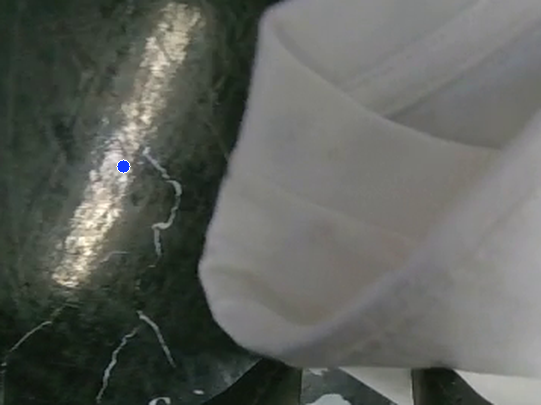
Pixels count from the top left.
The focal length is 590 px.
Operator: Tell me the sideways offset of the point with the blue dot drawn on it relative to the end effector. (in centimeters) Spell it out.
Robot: Left by five centimetres
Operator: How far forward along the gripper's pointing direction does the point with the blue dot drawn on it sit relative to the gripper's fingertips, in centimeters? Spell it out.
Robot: Two centimetres
